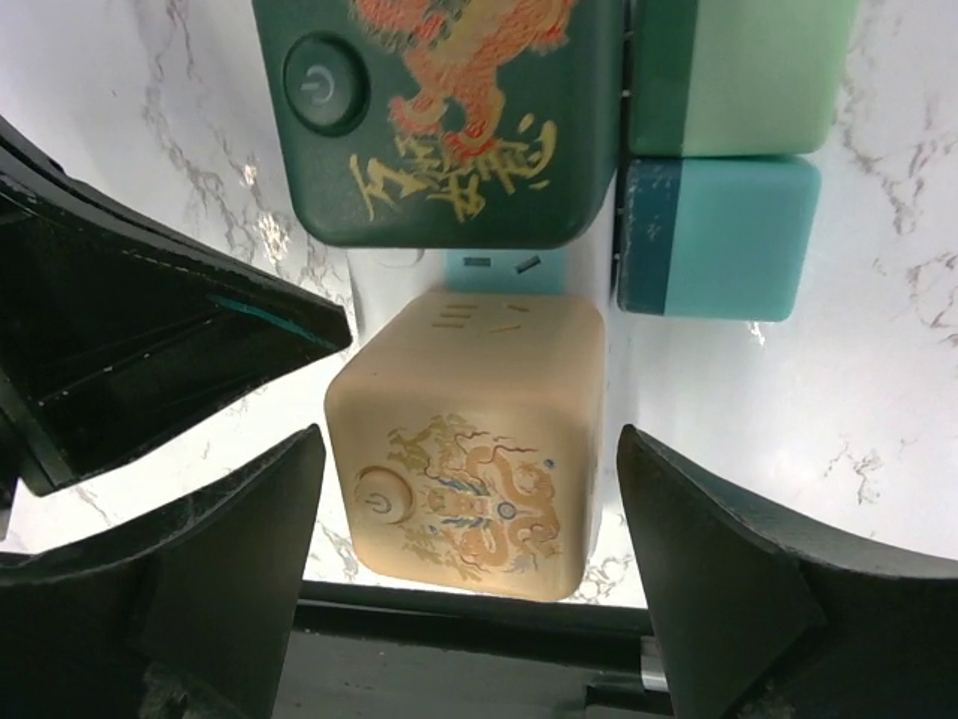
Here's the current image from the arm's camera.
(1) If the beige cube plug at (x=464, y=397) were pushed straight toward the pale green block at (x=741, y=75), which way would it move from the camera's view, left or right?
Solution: Right
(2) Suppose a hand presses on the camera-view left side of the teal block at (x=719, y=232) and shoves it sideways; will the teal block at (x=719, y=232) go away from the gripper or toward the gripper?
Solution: Away from the gripper
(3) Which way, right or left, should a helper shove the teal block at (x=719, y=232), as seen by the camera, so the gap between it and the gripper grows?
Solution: Right
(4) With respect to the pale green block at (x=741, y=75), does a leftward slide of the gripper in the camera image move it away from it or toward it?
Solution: Away from it
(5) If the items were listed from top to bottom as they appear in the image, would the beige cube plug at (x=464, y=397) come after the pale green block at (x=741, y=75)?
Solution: Yes
